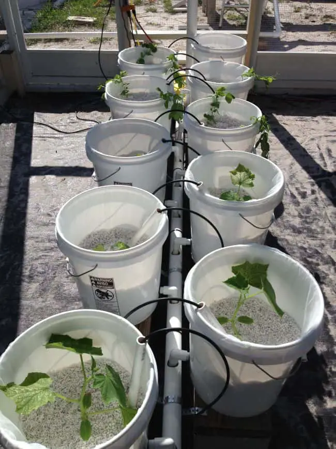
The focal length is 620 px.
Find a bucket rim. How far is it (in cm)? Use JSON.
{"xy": [231, 338], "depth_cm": 132.6}
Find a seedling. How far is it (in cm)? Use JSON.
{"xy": [244, 286], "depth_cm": 143.1}
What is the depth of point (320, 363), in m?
1.72
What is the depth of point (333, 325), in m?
1.82
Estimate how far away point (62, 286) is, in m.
1.97
